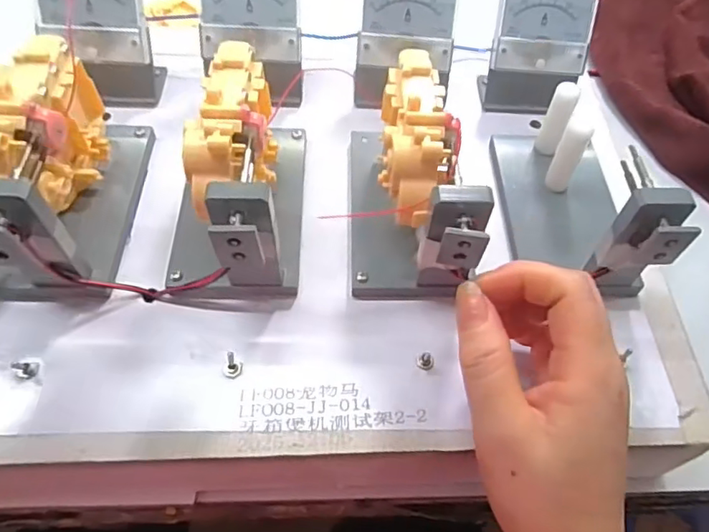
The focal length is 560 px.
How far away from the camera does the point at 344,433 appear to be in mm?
272

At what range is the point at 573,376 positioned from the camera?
217mm

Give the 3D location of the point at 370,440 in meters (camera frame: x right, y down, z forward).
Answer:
(0.009, 0.083, 0.271)

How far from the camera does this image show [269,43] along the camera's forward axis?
36.2cm

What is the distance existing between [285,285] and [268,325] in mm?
22

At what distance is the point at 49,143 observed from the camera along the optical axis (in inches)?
10.78

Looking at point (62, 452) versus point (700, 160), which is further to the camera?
point (700, 160)

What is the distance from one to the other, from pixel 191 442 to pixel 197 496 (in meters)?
0.073

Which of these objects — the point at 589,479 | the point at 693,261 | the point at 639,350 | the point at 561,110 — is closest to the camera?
the point at 589,479

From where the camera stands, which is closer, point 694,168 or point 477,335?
point 477,335

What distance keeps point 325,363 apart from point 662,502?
232 mm

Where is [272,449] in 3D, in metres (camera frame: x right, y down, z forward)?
(-0.038, 0.085, 0.268)

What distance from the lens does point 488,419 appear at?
0.224m

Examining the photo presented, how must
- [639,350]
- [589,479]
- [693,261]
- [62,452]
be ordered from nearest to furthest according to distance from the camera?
[589,479] < [62,452] < [639,350] < [693,261]

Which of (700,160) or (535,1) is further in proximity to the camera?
(700,160)

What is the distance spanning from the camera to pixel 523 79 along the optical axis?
38.2 cm

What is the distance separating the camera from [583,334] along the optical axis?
21.8 cm

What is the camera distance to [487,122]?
39.5 cm

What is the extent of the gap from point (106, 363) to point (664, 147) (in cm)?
45.5

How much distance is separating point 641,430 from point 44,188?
31.6 centimetres

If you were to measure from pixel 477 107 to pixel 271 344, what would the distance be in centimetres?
23.1

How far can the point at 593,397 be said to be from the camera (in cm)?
21.3

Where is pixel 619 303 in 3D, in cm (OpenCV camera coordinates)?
(15.5, 2.2, 31.8)
